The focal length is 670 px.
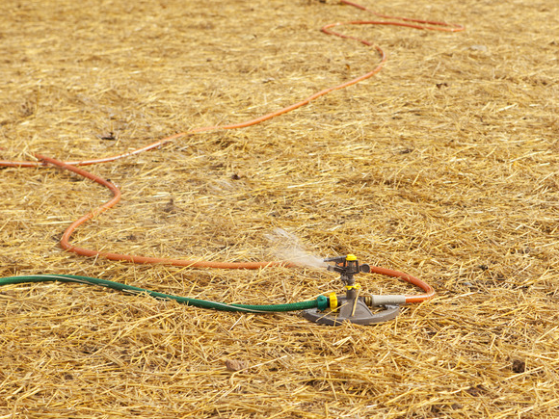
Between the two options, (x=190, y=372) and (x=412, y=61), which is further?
(x=412, y=61)

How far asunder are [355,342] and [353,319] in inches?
5.1

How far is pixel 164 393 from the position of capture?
226cm

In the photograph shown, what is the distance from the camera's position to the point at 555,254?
3.17 m

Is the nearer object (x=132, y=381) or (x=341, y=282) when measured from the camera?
(x=132, y=381)

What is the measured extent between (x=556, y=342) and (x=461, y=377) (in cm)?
47

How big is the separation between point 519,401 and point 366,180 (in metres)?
2.00

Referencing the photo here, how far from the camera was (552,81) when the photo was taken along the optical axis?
5.86 m

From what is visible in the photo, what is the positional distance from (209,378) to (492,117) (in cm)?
349

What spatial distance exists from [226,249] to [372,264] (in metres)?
0.71

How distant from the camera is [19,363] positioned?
2401mm

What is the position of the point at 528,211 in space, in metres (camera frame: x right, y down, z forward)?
(1.33, 0.01, 3.61)

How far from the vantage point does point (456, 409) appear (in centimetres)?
217

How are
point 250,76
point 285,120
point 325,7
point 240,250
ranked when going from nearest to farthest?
point 240,250 < point 285,120 < point 250,76 < point 325,7

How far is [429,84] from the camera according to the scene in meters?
5.81

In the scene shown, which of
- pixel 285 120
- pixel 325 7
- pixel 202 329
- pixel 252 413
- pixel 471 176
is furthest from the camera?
pixel 325 7

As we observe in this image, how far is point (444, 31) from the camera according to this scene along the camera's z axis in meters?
7.64

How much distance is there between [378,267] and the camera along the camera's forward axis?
120 inches

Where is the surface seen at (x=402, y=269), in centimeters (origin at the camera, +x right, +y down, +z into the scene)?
(56, 27, 308)

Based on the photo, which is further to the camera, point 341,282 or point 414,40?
point 414,40

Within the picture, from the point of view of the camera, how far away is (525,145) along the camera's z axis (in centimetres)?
451

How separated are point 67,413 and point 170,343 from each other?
49cm

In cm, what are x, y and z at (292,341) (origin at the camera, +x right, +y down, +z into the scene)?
(5, 50, 256)
